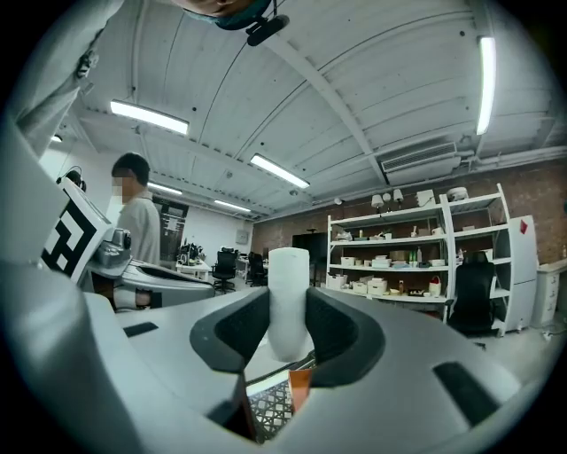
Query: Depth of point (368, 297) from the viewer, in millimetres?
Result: Approx. 1624 mm
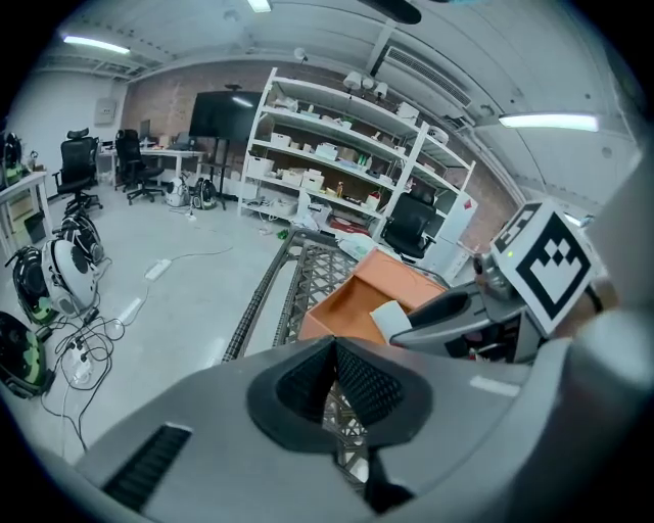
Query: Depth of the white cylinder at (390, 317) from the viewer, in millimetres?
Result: Approx. 158 mm
